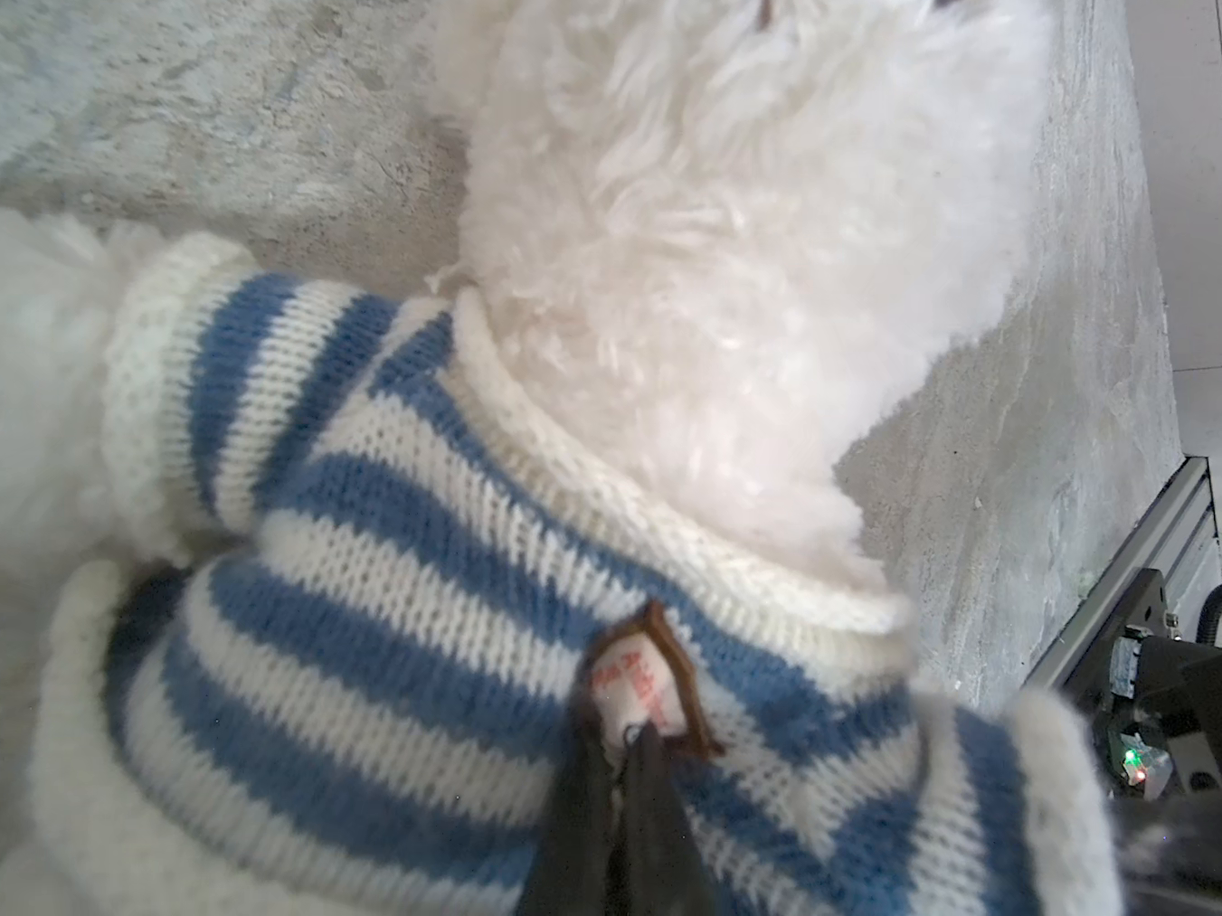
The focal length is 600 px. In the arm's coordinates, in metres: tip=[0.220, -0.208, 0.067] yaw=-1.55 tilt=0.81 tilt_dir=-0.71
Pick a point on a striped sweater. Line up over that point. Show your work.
Striped sweater: at (432, 583)
Spot straight below the gripper: (607, 760)
Error right in the picture ≈ -0.029 m
Error up in the picture ≈ 0.029 m
Picture right, in the arm's axes = (cos(yaw), sin(yaw)) = (cos(-1.55), sin(-1.55)) = (0.021, -1.000)
Picture up, in the arm's axes = (-sin(yaw), cos(yaw)) = (1.000, 0.021)
Move = error right * picture right + error up * picture up = -0.029 * (0.021, -1.000) + 0.029 * (1.000, 0.021) = (0.028, 0.030) m
Target = tip + move = (0.220, -0.208) + (0.028, 0.030) = (0.248, -0.178) m
Length of the move = sqrt(0.028^2 + 0.030^2) = 0.041 m
Already lined up (within 0.02 m)? 0.041 >= 0.02, so no
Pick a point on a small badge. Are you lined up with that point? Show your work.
Small badge: at (636, 683)
Spot straight below the gripper: (607, 760)
Error right in the picture ≈ -0.006 m (as if seen from straight overhead; perspective puts the point's pixel right of the landing spot)
Error up in the picture ≈ 0.015 m
Picture right, in the arm's axes = (cos(yaw), sin(yaw)) = (cos(-1.55), sin(-1.55)) = (0.021, -1.000)
Picture up, in the arm's axes = (-sin(yaw), cos(yaw)) = (1.000, 0.021)
Move = error right * picture right + error up * picture up = -0.006 * (0.021, -1.000) + 0.015 * (1.000, 0.021) = (0.015, 0.006) m
Target = tip + move = (0.220, -0.208) + (0.015, 0.006) = (0.235, -0.202) m
Length of the move = sqrt(0.015^2 + 0.006^2) = 0.016 m
Lined up (within 0.02 m)? 0.016 < 0.02, so yes
